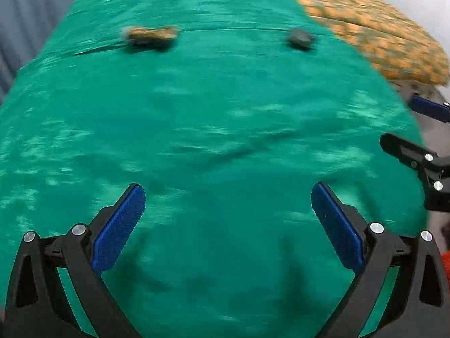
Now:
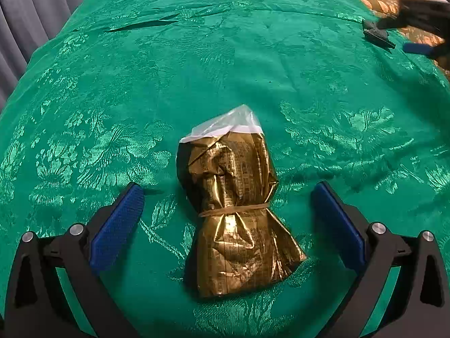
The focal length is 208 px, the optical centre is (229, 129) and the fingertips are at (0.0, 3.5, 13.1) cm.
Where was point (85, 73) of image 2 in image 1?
[56, 89]
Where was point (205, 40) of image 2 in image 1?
[148, 60]
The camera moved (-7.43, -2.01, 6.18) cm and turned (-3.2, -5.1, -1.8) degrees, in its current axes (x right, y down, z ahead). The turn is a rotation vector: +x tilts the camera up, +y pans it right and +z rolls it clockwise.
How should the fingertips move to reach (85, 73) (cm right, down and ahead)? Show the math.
Match in image 1: (56, 89)
Lens distortion: too large to triangulate
Depth ≈ 17.3 cm
Right of the camera ≈ -15.0 cm
Down from the camera ≈ -5.8 cm
Offset = (right, down, depth) - fingertips = (-15.0, -5.8, 17.3) - (0.0, 3.5, 13.1) = (-15.0, -9.3, 4.2) cm
Is that point where the fingertips would close? no
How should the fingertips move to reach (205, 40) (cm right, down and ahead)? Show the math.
Match in image 1: (148, 60)
Lens distortion: too large to triangulate
Depth ≈ 19.9 cm
Right of the camera ≈ -2.5 cm
Down from the camera ≈ -9.2 cm
Offset = (right, down, depth) - fingertips = (-2.5, -9.2, 19.9) - (0.0, 3.5, 13.1) = (-2.5, -12.7, 6.8) cm
Is that point where the fingertips would close? no
